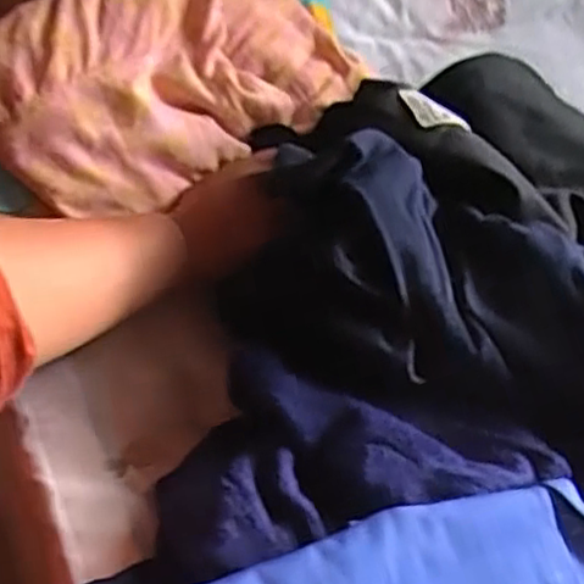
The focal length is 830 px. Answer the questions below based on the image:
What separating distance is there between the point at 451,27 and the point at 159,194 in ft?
1.243

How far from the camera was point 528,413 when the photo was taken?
1.628 ft

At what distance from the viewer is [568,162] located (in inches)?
24.56

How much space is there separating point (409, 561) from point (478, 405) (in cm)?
11.6

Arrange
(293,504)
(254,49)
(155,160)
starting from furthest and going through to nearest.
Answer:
1. (254,49)
2. (155,160)
3. (293,504)

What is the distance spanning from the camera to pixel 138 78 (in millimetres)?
605

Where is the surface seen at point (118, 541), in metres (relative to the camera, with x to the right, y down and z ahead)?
(-0.102, 0.147, 0.476)

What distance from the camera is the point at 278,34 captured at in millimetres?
679

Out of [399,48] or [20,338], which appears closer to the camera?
[20,338]

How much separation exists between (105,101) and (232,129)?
10.4cm

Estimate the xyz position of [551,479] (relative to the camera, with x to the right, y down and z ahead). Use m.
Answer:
(0.138, 0.101, 0.467)

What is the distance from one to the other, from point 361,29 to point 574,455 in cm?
44.6

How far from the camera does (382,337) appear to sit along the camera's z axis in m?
0.489

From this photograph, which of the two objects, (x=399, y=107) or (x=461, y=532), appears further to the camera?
(x=399, y=107)

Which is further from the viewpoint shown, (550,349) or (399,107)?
(399,107)

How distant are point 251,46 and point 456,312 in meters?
0.291

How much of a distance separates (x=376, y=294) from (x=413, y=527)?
0.440ft

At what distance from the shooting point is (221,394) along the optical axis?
52.8 centimetres

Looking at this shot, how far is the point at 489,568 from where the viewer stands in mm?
431

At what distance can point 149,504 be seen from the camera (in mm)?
497

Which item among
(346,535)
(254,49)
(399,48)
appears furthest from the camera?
(399,48)

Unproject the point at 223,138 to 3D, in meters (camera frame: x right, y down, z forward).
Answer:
(-0.052, -0.116, 0.630)

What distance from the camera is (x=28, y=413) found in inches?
19.87
